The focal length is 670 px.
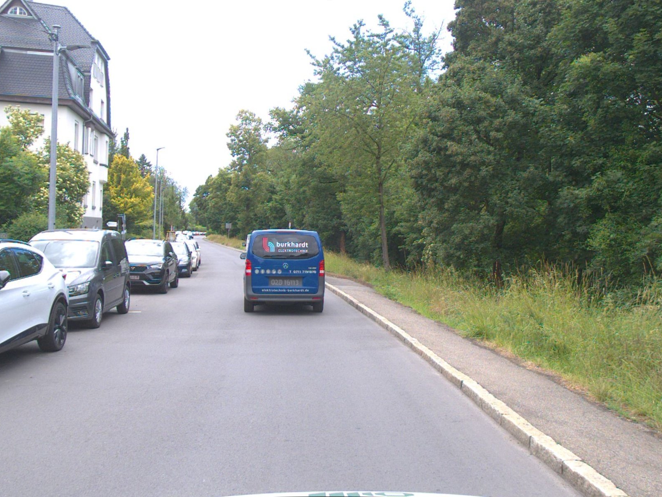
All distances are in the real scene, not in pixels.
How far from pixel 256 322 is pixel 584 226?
39.1ft

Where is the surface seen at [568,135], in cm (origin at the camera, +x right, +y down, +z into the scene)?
(663, -301, 1869)

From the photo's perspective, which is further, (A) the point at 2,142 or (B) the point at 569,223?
(A) the point at 2,142

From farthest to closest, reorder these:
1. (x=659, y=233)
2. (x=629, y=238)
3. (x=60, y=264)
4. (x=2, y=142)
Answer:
(x=2, y=142), (x=629, y=238), (x=659, y=233), (x=60, y=264)

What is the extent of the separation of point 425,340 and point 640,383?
329 cm

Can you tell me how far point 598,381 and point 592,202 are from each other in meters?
12.3

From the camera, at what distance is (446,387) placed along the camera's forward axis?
668 centimetres

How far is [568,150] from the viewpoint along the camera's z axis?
742 inches

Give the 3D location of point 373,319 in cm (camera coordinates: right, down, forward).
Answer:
(84, 134, 1322)

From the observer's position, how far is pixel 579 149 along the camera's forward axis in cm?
1841

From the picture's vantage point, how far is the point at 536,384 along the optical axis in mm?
6799

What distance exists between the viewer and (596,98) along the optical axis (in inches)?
712

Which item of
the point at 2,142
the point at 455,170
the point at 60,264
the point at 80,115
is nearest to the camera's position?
the point at 60,264

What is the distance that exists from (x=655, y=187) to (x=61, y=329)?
14945mm

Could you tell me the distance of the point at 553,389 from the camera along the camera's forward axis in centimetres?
646

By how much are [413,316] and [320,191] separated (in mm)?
54112

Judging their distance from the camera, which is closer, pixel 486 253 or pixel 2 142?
pixel 486 253

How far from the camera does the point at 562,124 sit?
19576 millimetres

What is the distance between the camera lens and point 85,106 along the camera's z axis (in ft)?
141

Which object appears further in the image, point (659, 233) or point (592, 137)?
point (592, 137)

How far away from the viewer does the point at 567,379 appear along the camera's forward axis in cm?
719

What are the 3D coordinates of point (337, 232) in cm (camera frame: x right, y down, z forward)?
(76, -161, 7342)

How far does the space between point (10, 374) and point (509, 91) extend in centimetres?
1761
